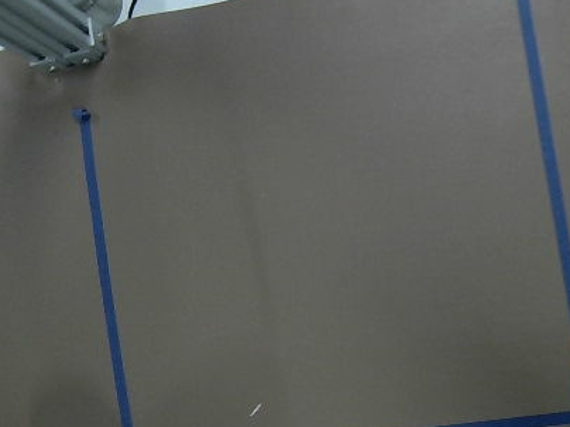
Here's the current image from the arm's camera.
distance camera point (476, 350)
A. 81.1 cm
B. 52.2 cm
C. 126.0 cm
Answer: B.
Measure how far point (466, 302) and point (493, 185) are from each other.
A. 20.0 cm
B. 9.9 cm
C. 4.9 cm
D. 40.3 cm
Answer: B.
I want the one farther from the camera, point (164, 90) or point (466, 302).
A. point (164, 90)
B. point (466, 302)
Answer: A.
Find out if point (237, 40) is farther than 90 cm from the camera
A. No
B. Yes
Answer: A.
